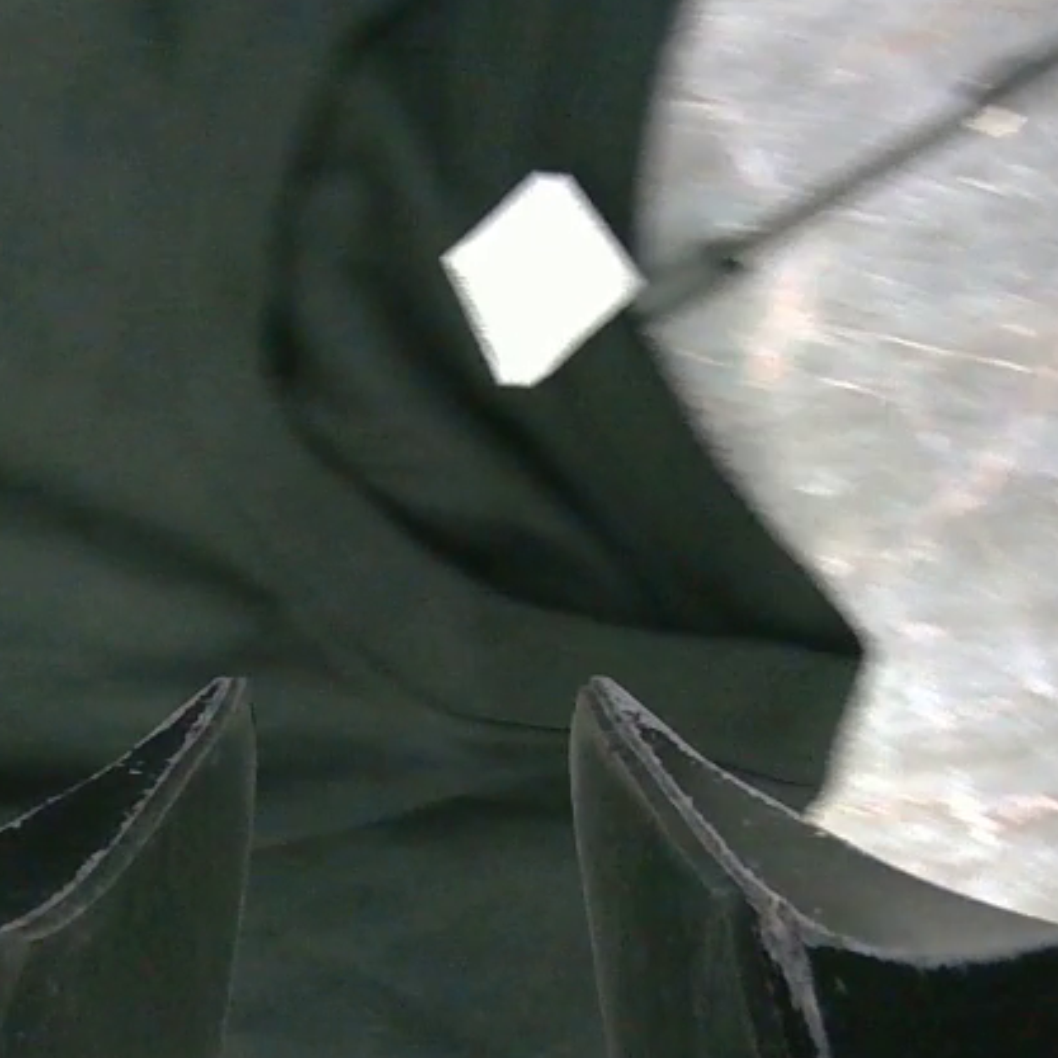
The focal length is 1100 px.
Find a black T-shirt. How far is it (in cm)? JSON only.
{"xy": [29, 437], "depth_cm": 23.0}
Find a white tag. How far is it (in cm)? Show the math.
Location: (544, 277)
Endpoints: (477, 333), (600, 219)
Apparent size = √((600 − 477)² + (333 − 219)²) = 168 px
True size ≈ 3.2 cm
Distance = focal length × true size ÷ apparent size = 1100 × 3.2 ÷ 168 = 21.0 cm
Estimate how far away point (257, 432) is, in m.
0.221
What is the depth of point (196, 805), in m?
0.107
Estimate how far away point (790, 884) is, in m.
0.079
